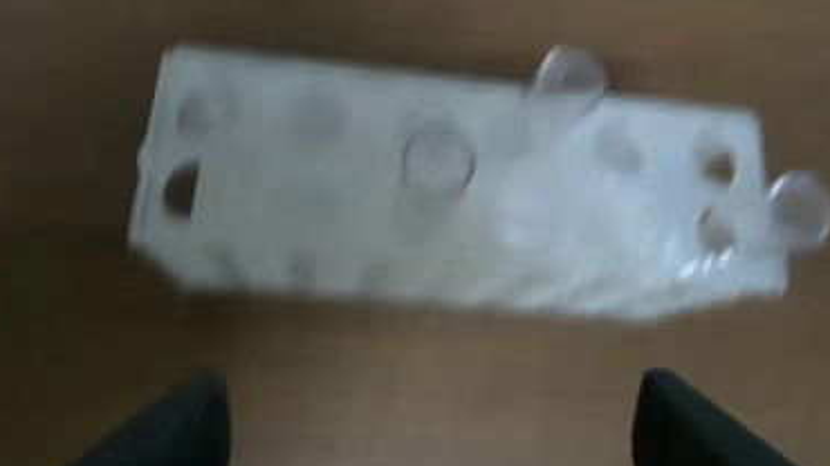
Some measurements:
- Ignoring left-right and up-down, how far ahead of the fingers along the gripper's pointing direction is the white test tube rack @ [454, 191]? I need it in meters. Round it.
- 0.11m
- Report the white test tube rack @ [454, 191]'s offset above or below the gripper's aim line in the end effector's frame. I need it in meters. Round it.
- Down 0.03m
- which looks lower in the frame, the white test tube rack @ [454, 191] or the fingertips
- The fingertips
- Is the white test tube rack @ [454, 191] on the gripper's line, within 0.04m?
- Yes
